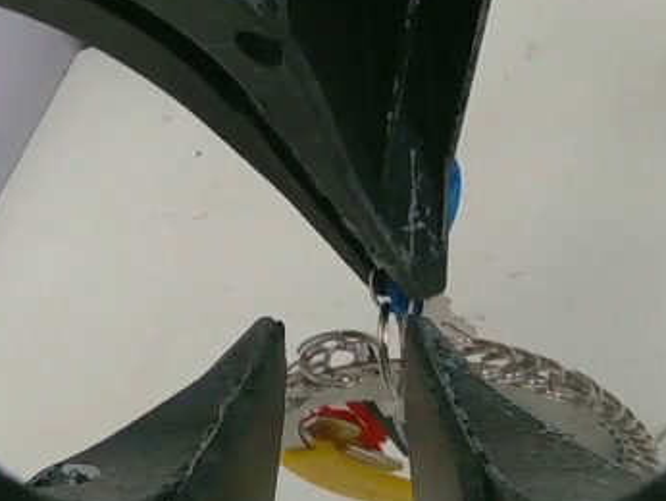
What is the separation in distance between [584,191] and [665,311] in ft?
0.28

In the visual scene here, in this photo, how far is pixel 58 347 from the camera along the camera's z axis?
55.9 cm

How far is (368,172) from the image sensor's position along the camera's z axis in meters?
0.16

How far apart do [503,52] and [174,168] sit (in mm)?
279

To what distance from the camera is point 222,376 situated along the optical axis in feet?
0.36

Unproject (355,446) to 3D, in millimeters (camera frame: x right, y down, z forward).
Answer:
(7, 57, 222)

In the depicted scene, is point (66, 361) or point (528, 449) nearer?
point (528, 449)

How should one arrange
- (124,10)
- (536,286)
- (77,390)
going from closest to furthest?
(124,10)
(536,286)
(77,390)

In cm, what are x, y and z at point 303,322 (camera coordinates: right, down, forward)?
(-1.8, 4.3, 45.4)

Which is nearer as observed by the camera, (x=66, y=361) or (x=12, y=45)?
(x=66, y=361)

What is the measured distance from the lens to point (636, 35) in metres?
0.45

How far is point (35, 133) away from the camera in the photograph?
790 millimetres

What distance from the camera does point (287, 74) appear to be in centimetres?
13.0

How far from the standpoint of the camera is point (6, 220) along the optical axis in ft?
2.32

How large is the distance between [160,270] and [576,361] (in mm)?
313

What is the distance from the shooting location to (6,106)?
2.619ft

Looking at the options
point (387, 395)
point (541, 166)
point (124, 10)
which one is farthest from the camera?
point (541, 166)

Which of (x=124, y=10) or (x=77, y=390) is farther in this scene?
(x=77, y=390)

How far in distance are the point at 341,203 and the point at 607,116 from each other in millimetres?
320

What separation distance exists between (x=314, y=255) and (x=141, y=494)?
1.370ft

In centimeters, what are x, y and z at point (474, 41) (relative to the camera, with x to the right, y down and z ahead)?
(3.1, -4.6, 16.4)

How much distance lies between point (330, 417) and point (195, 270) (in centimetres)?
33.6

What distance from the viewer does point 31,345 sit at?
1.891 feet
